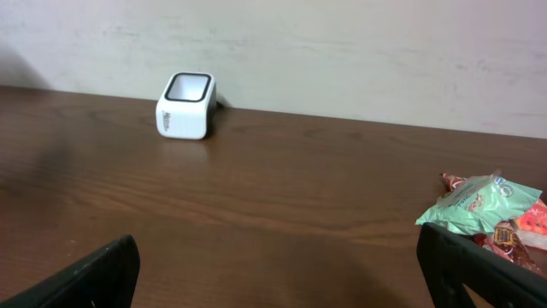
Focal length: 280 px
Report fingertip-to-mint-green packet range. Roughly is fine.
About 34 centimetres.
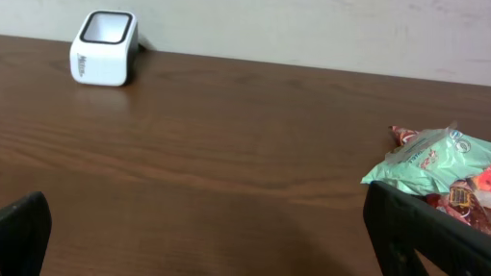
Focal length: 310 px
Report fingertip-to-mint-green packet range. Roughly is fine.
About 34 centimetres.
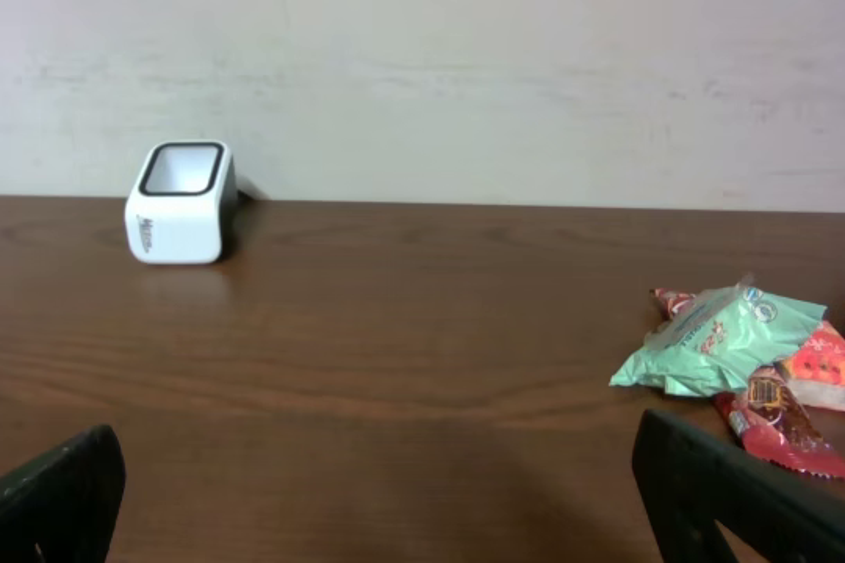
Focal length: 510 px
Report fingertip-to-mint-green packet range. Roughly is fine.
About 33 centimetres.
